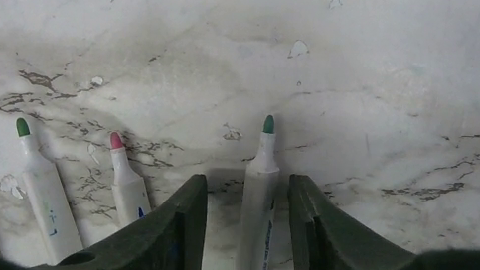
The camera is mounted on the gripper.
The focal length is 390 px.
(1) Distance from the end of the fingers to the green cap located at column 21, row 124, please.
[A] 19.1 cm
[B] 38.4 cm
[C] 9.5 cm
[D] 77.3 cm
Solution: [C] 9.5 cm
